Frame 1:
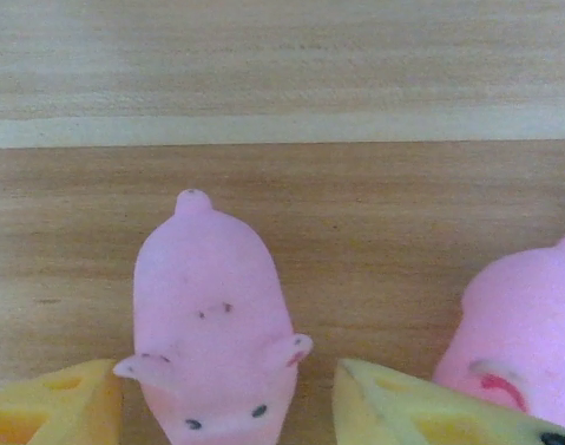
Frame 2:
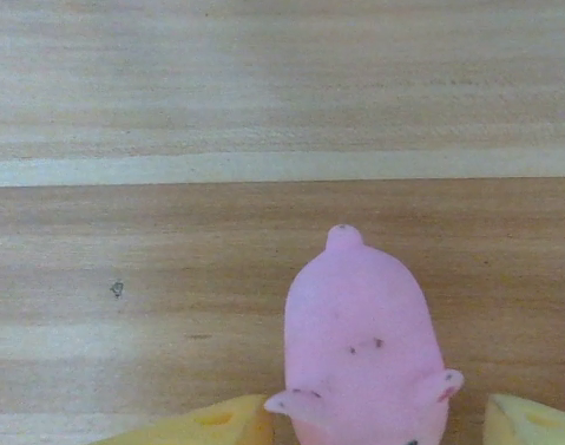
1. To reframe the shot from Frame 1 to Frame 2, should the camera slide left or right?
Left.
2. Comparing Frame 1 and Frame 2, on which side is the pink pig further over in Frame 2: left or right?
Right.
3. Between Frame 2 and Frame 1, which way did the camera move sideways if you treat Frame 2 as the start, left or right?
Right.
